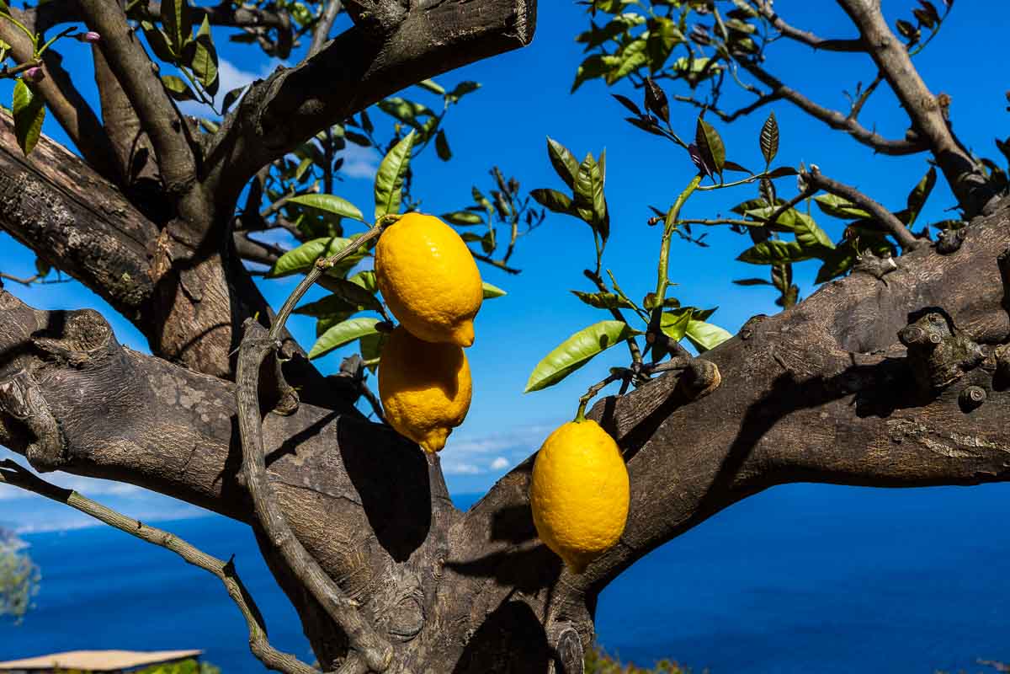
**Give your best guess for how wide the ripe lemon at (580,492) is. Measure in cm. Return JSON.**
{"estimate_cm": 5}

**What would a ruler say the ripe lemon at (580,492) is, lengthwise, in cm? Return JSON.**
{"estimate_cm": 8}

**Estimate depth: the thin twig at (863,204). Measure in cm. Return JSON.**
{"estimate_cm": 75}

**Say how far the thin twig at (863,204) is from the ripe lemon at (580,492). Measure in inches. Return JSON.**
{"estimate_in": 14}

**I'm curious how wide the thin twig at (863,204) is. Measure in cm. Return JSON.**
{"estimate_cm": 1}

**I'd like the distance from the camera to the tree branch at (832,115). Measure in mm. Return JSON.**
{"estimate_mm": 1012}

